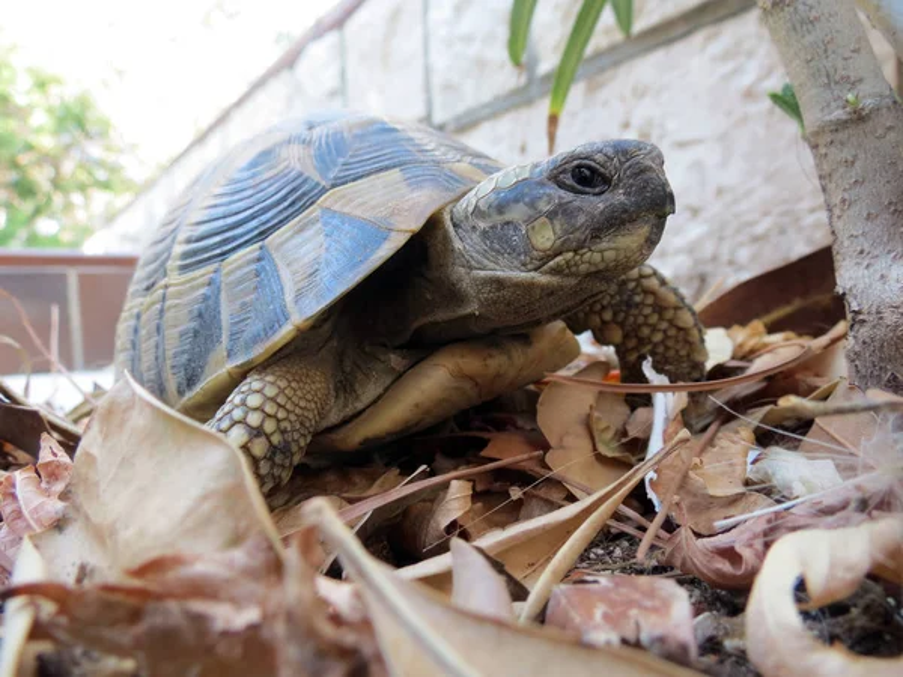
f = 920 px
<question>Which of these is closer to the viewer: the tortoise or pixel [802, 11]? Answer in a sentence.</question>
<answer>Of pixel [802, 11] and the tortoise, the one nearer the lens is pixel [802, 11].</answer>
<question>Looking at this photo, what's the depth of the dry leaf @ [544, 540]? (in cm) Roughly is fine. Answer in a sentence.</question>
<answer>The dry leaf @ [544, 540] lies at roughly 19 centimetres from the camera.</answer>
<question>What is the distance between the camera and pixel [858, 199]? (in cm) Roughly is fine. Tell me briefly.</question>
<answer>The camera sees pixel [858, 199] at a depth of 22 centimetres.</answer>
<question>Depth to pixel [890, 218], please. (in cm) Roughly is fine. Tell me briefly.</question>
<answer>The depth at pixel [890, 218] is 21 centimetres.</answer>
